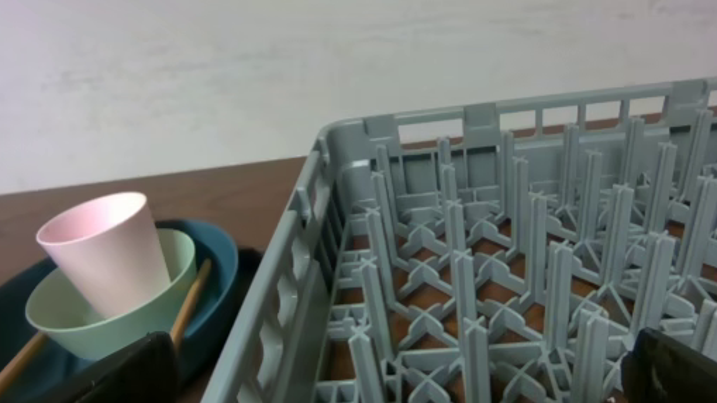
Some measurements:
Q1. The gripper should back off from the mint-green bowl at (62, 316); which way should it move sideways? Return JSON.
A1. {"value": "right"}

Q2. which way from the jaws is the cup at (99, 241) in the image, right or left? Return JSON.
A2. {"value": "left"}

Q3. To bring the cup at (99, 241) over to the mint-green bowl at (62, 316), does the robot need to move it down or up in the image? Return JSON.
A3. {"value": "down"}

